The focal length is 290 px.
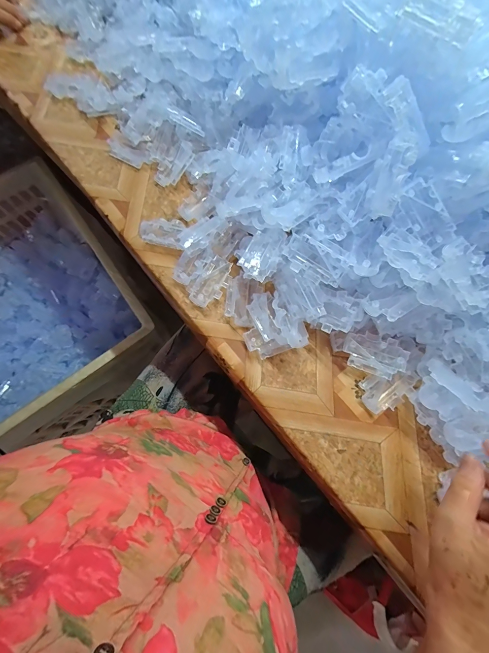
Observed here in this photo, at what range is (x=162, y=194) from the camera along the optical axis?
1.348 feet

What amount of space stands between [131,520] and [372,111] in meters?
0.416

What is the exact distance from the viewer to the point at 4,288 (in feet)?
2.894

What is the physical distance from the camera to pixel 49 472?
231mm

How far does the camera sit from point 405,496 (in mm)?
306

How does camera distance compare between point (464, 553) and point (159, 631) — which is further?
point (464, 553)

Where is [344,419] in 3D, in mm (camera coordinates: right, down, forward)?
(115, 106, 328)

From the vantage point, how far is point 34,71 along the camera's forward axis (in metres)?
0.455

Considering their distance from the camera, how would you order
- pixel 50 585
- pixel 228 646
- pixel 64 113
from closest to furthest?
pixel 50 585 → pixel 228 646 → pixel 64 113

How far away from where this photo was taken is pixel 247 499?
1.071ft

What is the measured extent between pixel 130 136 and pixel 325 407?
459 mm

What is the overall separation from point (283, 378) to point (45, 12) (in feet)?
2.352

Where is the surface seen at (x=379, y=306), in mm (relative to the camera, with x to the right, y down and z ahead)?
(141, -20, 297)

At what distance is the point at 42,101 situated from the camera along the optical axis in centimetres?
43.5

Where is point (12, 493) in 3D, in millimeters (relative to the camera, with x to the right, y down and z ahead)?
(-172, 124, 212)

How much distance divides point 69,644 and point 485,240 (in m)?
0.434

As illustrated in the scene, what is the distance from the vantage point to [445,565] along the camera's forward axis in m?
0.216

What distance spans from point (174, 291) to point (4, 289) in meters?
0.829

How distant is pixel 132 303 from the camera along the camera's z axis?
2.223 ft

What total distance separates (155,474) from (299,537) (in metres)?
0.280

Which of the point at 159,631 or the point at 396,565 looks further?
the point at 396,565

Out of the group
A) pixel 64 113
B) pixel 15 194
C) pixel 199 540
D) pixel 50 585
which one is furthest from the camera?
pixel 15 194

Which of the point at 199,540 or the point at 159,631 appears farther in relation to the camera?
the point at 199,540
